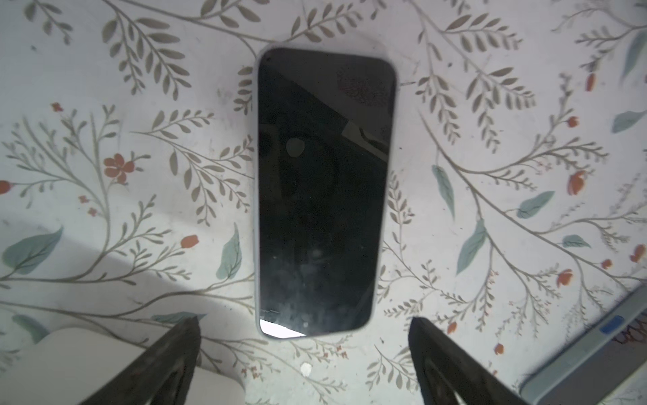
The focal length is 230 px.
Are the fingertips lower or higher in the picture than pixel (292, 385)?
higher

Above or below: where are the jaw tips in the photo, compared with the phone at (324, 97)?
below

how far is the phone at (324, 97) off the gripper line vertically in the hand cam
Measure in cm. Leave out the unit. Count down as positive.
-8.0

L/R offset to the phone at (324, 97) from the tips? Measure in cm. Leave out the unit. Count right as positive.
0.8

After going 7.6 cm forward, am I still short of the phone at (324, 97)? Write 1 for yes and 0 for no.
0

